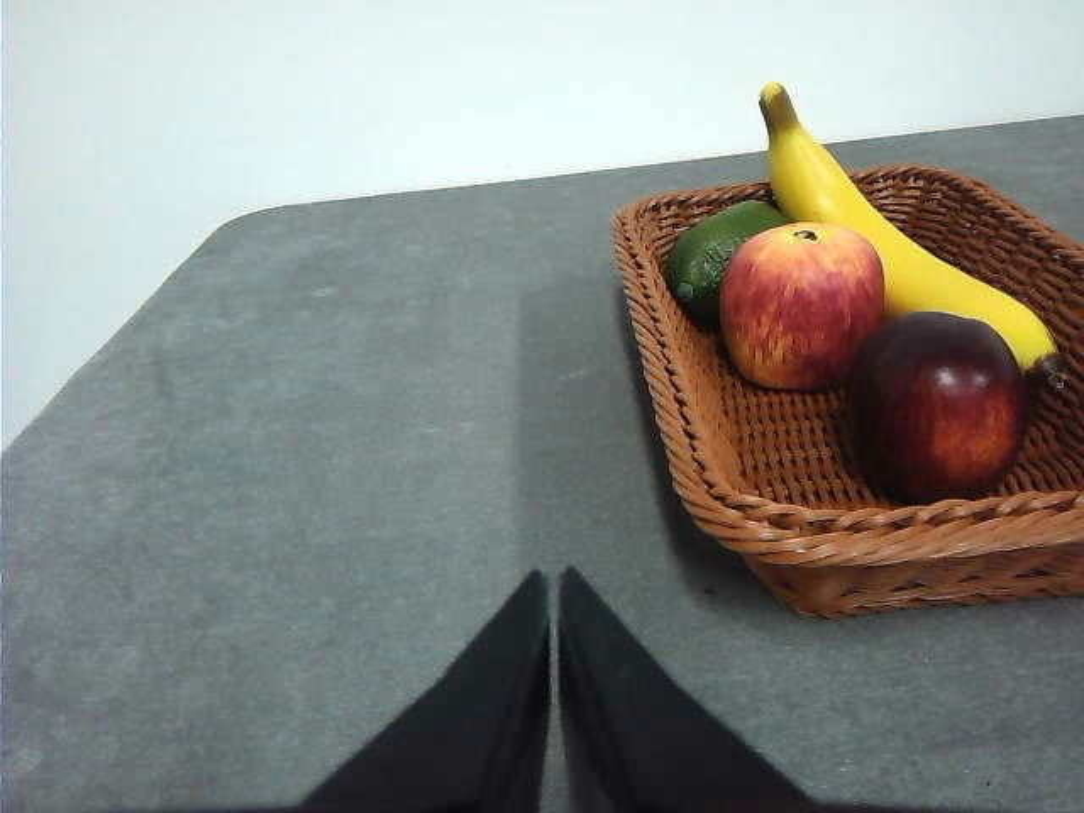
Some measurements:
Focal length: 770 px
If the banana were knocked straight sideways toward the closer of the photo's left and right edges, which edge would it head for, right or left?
right
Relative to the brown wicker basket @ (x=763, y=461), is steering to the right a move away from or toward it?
toward
